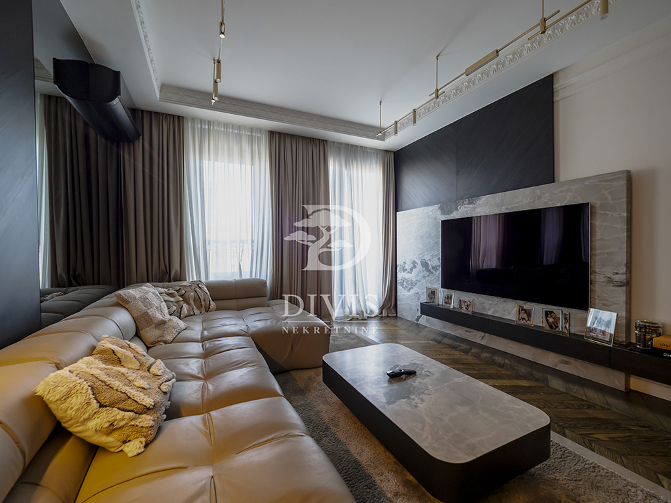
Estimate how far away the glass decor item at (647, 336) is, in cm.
206.6
